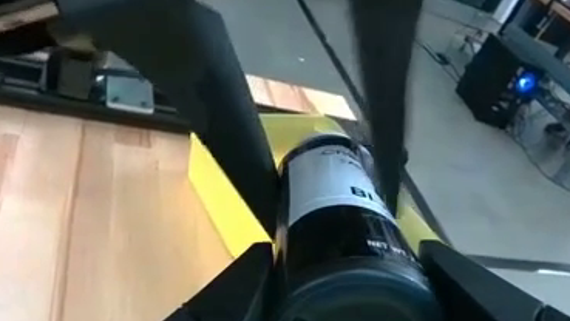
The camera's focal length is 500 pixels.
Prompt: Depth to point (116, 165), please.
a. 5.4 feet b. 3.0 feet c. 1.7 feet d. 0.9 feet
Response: c

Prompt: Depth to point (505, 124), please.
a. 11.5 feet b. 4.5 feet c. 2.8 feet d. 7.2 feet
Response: a

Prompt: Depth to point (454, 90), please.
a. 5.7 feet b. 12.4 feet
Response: b

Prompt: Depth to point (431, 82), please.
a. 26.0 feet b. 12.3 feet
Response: b

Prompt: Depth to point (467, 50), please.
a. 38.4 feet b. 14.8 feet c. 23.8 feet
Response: b

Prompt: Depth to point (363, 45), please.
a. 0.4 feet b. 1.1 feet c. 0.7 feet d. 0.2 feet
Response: a

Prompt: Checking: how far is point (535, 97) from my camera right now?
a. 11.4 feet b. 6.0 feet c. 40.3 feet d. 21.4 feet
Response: a

